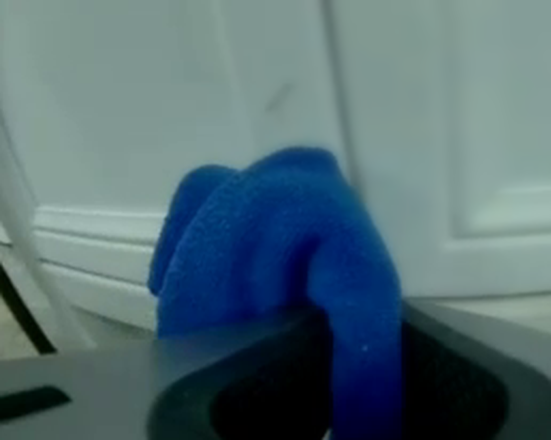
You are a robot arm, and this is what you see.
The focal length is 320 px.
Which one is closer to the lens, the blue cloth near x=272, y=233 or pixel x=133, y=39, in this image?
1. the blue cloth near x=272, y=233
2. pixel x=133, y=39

1

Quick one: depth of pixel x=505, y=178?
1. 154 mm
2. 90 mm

2

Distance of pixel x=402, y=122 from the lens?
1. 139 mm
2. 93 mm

2

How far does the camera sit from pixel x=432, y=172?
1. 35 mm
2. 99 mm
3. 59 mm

2

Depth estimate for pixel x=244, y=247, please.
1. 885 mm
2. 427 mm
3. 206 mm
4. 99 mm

4

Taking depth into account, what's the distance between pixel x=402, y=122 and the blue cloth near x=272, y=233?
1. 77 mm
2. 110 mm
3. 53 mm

3

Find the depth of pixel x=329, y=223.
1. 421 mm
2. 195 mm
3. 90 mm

3

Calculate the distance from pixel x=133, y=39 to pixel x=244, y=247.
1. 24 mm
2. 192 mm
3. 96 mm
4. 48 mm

3

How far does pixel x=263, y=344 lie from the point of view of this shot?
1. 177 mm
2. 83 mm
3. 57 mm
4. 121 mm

2

